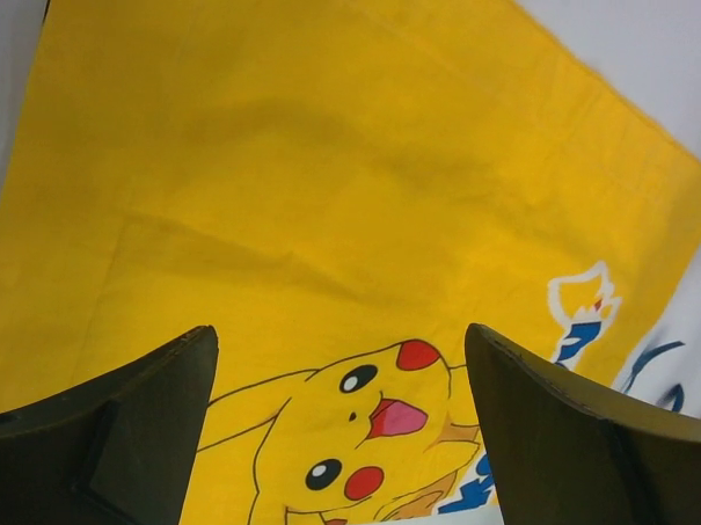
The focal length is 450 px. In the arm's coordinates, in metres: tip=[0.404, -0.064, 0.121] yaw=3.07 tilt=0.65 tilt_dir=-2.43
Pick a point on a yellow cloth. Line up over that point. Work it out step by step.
Yellow cloth: at (326, 180)
Spot straight below the gripper: (248, 246)
Gap right in the picture ≈ 0.043 m
Gap up in the picture ≈ 0.029 m
Picture right, in the arm's axes = (cos(yaw), sin(yaw)) = (cos(3.07), sin(3.07)) = (-0.997, 0.072)
Picture up, in the arm's axes = (-sin(yaw), cos(yaw)) = (-0.072, -0.997)
Move = gap right * picture right + gap up * picture up = 0.043 * (-0.997, 0.072) + 0.029 * (-0.072, -0.997) = (-0.045, -0.026) m
New position = tip + move = (0.404, -0.064) + (-0.045, -0.026) = (0.359, -0.090) m
Length of the move = sqrt((-0.045)^2 + (-0.026)^2) = 0.052 m
Lined up before the move (within 0.02 m)? 0.052 >= 0.02, so no
